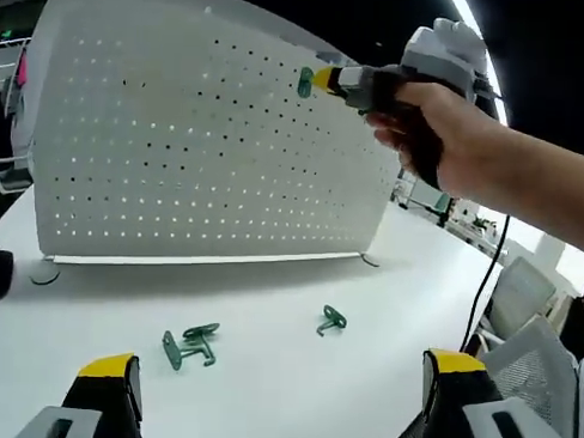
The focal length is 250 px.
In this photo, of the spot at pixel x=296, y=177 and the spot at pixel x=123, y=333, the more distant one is the spot at pixel x=296, y=177.
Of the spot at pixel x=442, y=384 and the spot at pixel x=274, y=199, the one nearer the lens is the spot at pixel x=442, y=384.
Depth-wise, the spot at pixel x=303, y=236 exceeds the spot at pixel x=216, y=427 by 35.0 centimetres.
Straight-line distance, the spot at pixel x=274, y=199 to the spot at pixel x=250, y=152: 9.5 centimetres.
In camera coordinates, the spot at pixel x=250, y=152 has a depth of 36.7 centimetres.
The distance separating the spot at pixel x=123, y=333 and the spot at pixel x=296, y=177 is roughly 35.0 centimetres.
